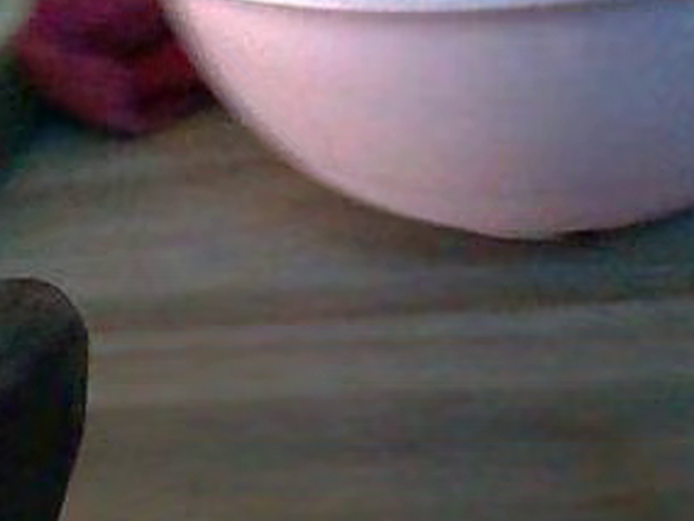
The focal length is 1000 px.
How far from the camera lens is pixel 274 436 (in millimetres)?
153

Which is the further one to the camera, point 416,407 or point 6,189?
point 6,189

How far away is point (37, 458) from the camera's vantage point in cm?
8.2

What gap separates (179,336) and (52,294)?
0.086 m

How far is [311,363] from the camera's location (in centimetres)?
16.4

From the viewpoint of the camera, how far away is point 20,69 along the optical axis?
0.242m

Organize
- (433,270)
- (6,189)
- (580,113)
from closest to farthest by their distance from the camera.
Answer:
(580,113) → (433,270) → (6,189)

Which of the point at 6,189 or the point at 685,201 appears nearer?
the point at 685,201

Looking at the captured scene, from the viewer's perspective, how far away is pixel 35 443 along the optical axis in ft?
0.267

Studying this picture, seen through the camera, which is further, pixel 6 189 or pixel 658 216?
pixel 6 189

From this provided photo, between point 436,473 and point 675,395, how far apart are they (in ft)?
0.122

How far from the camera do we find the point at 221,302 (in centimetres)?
18.1

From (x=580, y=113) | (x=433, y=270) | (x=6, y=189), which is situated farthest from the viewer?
(x=6, y=189)

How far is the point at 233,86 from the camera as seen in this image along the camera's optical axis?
6.57 inches

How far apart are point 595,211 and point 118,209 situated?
105 millimetres

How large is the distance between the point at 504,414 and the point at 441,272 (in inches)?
1.38

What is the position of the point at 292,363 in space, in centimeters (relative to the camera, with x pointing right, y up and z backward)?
(-0.9, -1.7, -16.5)

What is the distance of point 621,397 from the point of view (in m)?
0.146

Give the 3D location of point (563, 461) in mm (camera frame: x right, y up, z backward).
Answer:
(31, -28, -139)

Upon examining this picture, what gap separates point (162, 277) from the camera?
0.622ft

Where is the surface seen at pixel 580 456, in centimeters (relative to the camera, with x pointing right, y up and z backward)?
(3.3, -2.8, -14.0)

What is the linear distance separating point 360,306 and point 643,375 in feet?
0.162

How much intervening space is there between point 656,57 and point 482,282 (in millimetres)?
54
